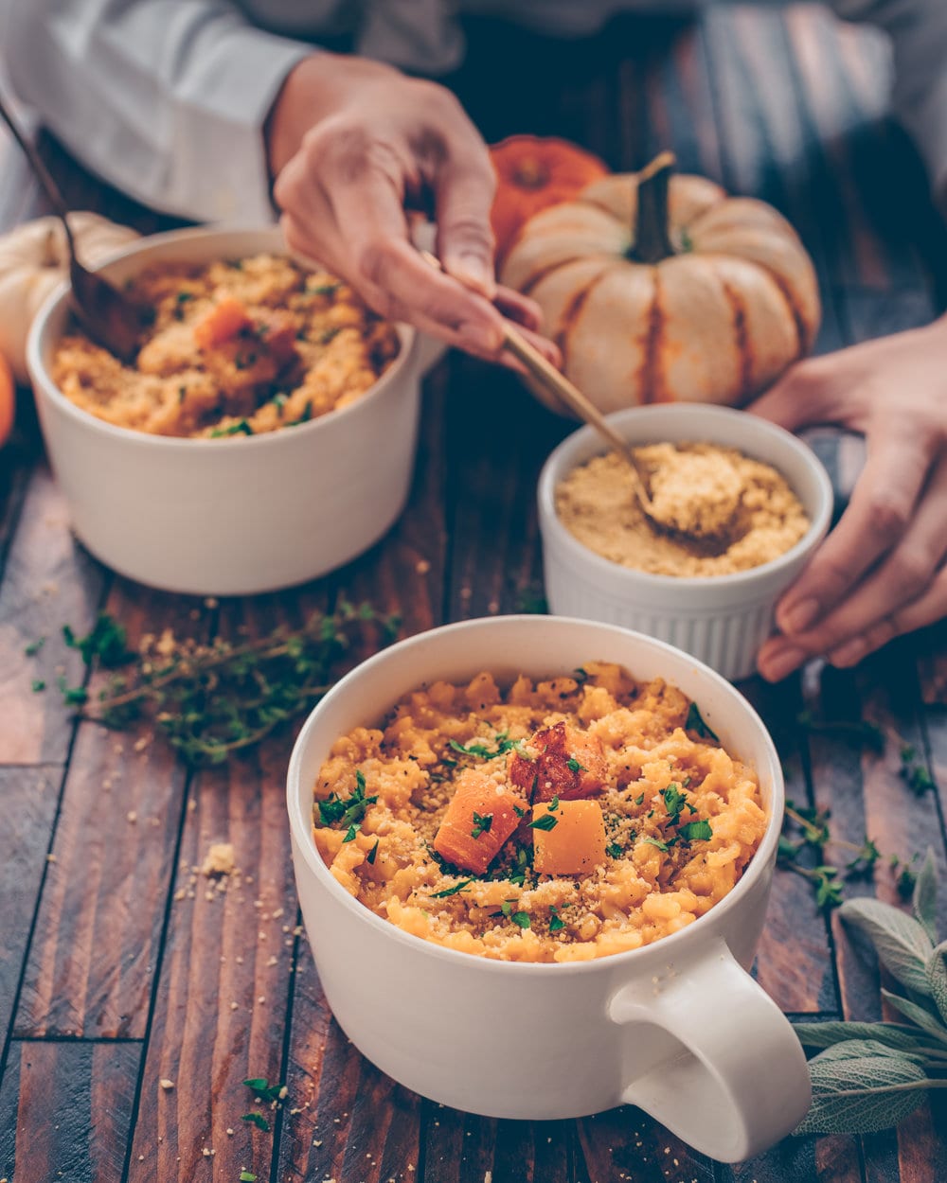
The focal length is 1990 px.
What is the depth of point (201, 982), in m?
0.516
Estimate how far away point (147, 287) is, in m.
0.643
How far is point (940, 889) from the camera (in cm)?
53.7
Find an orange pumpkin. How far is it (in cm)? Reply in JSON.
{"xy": [667, 290], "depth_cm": 63.6}
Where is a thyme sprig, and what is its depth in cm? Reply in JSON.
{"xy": [221, 680], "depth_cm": 59.2}
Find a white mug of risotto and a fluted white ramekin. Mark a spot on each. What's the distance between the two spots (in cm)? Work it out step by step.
White mug of risotto: pixel (529, 924), depth ≈ 45.8 cm
Fluted white ramekin: pixel (669, 597), depth ≈ 56.5 cm
Offset across the image ≈ 8.6 cm
Depth offset = 56.5 − 45.8 = 10.7 cm
Total distance = √(offset across the image² + depth offset²) = √(8.6² + 10.7²) = 13.7 cm
